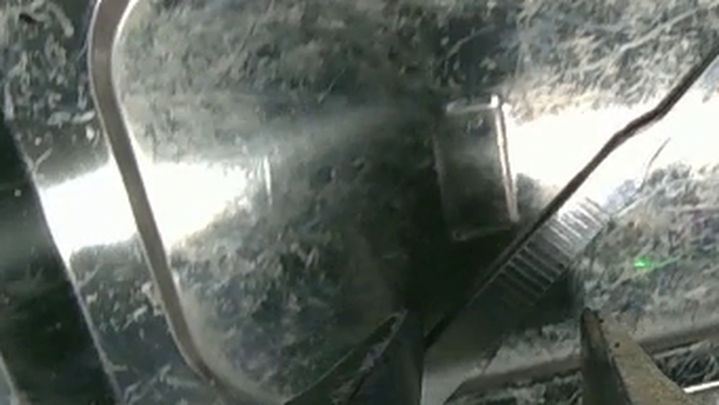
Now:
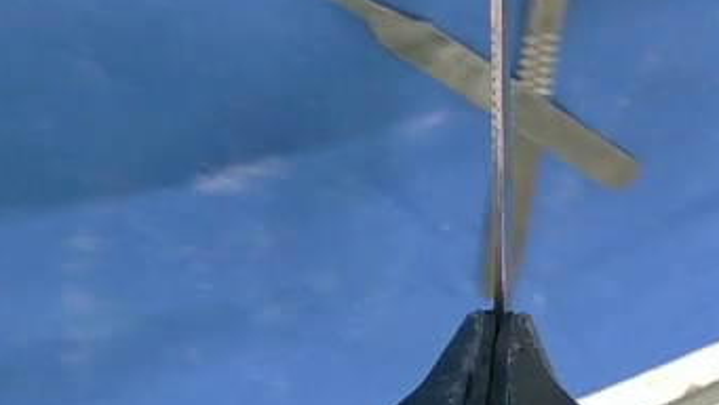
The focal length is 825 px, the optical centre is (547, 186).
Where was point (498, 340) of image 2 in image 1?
on the gripper
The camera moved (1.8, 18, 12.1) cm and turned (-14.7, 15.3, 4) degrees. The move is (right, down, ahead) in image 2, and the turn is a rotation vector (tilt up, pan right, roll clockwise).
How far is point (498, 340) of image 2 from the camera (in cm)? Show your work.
Same point in image 1: it moves with the camera, so can't triangulate
Depth ≈ 12.4 cm
